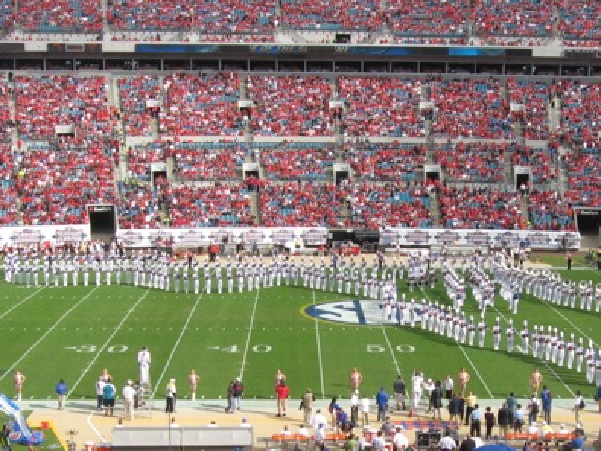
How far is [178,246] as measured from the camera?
40.3 m

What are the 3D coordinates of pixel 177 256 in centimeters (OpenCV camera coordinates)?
(-446, 114, 3537)

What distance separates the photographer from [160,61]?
50427 mm

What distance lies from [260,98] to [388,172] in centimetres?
836

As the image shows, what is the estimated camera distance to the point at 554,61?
50228 mm

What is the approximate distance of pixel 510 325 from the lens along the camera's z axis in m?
24.2

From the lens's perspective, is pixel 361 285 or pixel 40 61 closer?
pixel 361 285

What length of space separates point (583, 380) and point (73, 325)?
13.4 metres

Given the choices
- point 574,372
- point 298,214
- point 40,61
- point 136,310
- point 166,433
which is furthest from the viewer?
point 40,61

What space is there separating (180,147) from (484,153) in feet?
47.7

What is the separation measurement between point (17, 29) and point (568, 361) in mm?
37193

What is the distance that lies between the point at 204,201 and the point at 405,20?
17.1 meters

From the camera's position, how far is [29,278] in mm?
32339

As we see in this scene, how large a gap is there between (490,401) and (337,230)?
21.5 meters

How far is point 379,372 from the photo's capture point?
21.8 m

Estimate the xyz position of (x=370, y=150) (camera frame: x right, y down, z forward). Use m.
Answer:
(3.37, -3.62, 46.56)

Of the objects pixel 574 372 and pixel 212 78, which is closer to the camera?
pixel 574 372

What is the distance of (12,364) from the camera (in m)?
22.5

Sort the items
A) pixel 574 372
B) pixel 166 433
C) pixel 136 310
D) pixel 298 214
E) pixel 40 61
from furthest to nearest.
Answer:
1. pixel 40 61
2. pixel 298 214
3. pixel 136 310
4. pixel 574 372
5. pixel 166 433

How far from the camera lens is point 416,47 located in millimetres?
49886

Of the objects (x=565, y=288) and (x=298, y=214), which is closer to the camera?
(x=565, y=288)

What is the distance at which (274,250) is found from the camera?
38.1m

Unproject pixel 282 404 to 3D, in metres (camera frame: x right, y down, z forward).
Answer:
(-0.36, 3.56, 19.24)
